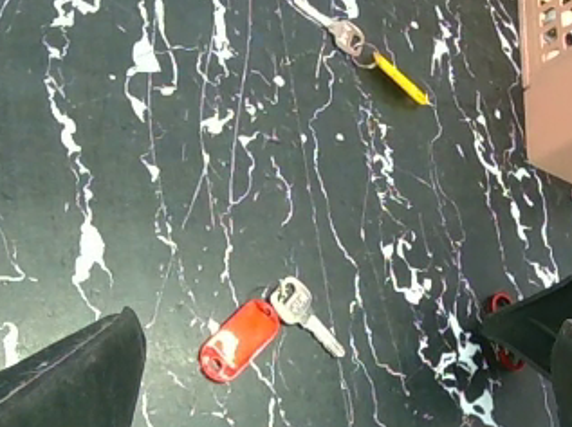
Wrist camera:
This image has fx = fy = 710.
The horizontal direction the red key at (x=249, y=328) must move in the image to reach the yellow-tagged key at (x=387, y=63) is right.
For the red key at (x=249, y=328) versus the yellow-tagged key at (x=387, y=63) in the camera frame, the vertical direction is down.
